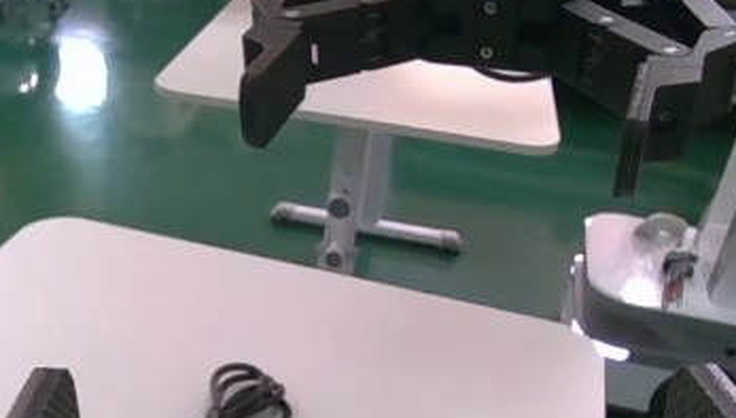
If you stretched a string from the surface at [3, 177] straight to the surface at [247, 295], how long would it be?
A) 207 centimeters
B) 332 centimeters
C) 534 centimeters
D) 128 centimeters
A) 207 centimeters
How far off is the surface at [461, 372] from the surface at [645, 368]?
A) 89 centimeters
B) 130 centimeters
B) 130 centimeters
Is the surface at [552, 391] in excess of 100 centimeters from the lens?
A) No
B) Yes
A) No
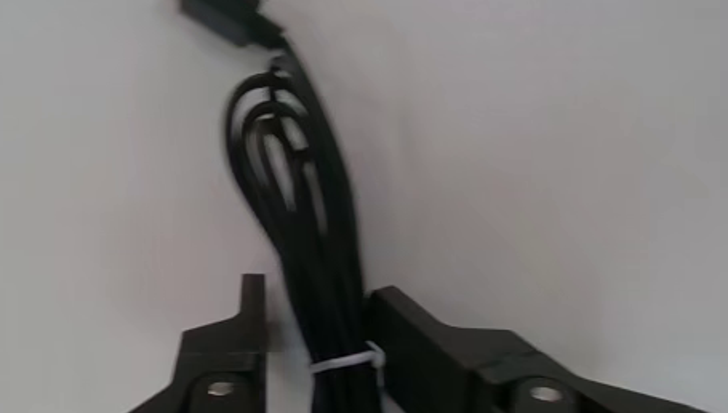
If you stretched a string from the surface at [567, 108] straight to the surface at [360, 15], how long would it be?
A) 3 centimeters
B) 5 centimeters
B) 5 centimeters
How far off is the surface at [404, 386] from the surface at [546, 389]?
A) 3 centimeters
B) 4 centimeters
B) 4 centimeters
Is the surface at [567, 108] in excess of 7.2 centimeters from the lens?
A) Yes
B) No
A) Yes
